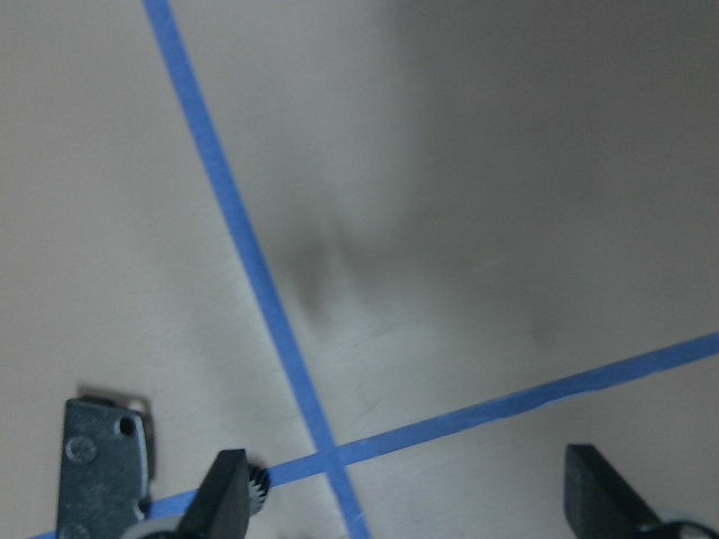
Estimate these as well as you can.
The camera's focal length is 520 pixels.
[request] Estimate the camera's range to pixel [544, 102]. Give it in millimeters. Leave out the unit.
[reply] 206
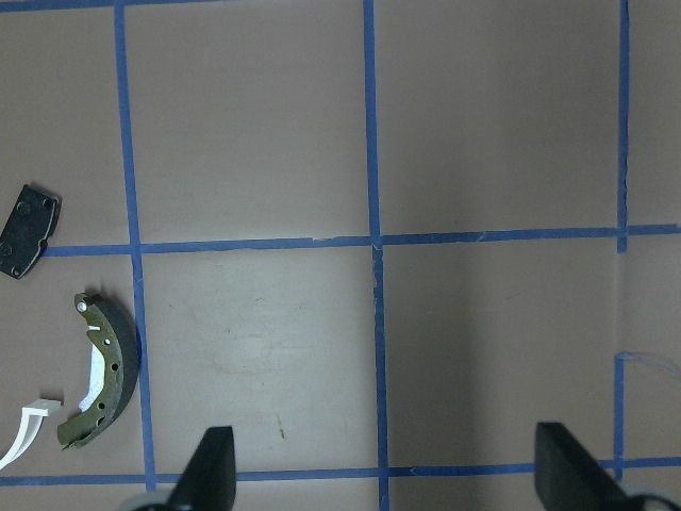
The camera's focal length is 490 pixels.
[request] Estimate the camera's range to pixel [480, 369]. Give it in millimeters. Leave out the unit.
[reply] 497
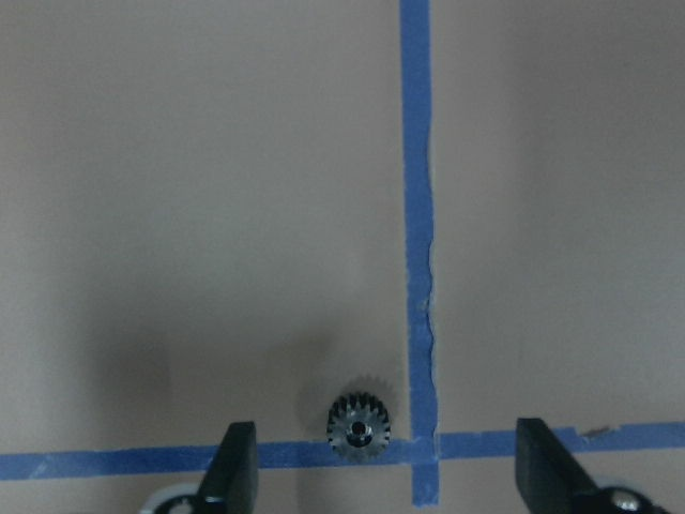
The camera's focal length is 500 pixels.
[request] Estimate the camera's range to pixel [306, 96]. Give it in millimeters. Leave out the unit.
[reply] 166
